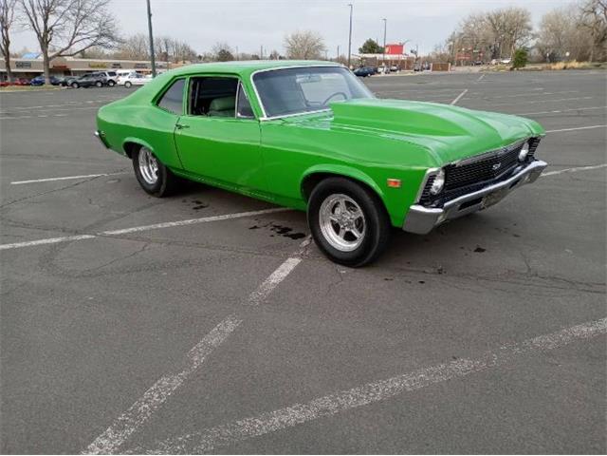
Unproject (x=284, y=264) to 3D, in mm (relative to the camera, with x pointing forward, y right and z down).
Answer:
(4227, -171, 322)

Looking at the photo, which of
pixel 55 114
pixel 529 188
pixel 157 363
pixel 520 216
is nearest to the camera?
pixel 157 363

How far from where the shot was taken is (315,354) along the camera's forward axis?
292cm

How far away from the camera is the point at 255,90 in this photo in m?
4.60

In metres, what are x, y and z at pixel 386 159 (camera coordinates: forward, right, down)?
(3.55, 0.62, -0.51)

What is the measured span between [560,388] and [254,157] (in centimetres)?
306

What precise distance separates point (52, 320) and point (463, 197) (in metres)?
3.15

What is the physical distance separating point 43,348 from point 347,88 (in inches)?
154

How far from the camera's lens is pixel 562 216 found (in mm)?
5324

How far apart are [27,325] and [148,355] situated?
3.40ft

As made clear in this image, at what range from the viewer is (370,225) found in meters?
3.82

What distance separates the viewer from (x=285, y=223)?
5266 mm

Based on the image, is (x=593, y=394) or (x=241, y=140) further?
(x=241, y=140)

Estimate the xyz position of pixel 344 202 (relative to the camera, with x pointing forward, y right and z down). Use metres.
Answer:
(4.07, 0.35, -0.21)

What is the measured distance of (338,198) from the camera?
13.3 ft

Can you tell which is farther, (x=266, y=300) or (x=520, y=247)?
(x=520, y=247)

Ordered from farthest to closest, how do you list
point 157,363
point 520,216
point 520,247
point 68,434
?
1. point 520,216
2. point 520,247
3. point 157,363
4. point 68,434

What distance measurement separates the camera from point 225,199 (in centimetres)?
624

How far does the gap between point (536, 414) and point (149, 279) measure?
9.73ft

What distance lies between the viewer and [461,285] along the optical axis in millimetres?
3750

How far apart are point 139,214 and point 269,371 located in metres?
3.60

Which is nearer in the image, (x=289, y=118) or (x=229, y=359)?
(x=229, y=359)

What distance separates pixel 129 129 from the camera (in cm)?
612
